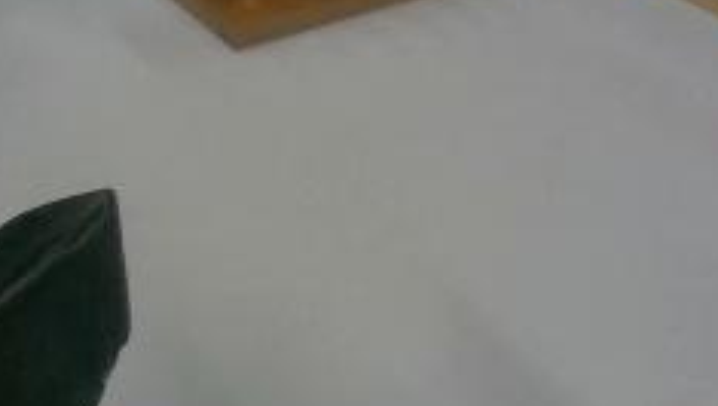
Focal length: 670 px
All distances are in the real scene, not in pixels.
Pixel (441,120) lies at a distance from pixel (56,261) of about twenty-three centimetres.
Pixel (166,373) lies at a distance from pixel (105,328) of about eleven centimetres.
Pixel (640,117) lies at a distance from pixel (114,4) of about twenty-six centimetres.
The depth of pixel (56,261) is seven centimetres.
